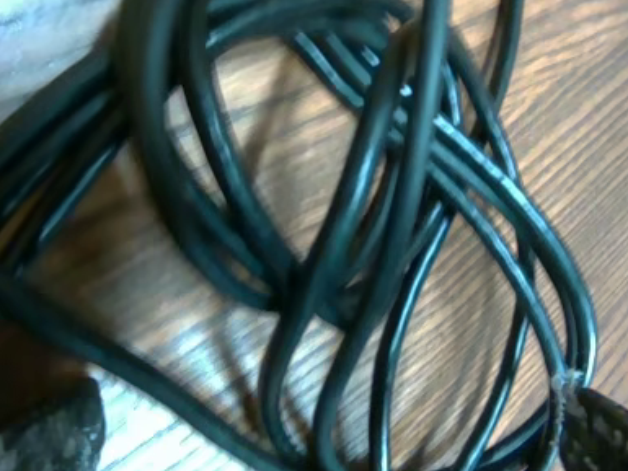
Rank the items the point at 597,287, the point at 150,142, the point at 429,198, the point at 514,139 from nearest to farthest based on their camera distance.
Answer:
1. the point at 150,142
2. the point at 429,198
3. the point at 514,139
4. the point at 597,287

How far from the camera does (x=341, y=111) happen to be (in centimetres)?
11.7

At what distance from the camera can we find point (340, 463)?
134 mm

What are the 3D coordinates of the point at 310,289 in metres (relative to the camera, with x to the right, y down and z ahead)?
(0.000, 0.009, 0.093)

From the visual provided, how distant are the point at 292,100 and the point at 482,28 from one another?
60 mm

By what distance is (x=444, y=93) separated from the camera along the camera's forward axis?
0.399ft

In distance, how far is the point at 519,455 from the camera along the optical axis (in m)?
0.150

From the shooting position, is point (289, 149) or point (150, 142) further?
point (289, 149)

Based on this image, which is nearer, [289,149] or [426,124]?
[426,124]

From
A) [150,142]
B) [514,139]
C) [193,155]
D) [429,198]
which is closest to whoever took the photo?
[150,142]

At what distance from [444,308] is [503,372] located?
0.087ft

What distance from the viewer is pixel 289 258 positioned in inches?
3.71

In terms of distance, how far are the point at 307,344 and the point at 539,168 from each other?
89 millimetres

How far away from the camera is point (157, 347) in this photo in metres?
0.105

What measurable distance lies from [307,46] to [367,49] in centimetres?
1.4

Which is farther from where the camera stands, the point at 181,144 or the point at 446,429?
the point at 446,429

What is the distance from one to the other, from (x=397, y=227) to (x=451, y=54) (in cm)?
5.2

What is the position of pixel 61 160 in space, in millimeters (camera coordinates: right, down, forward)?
(-41, -12, 88)

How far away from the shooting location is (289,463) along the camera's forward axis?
122 mm

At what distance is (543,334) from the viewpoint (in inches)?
5.33

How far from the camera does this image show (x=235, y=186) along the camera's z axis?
0.088m

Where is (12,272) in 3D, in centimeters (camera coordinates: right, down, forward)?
(-4.8, 0.6, 8.6)
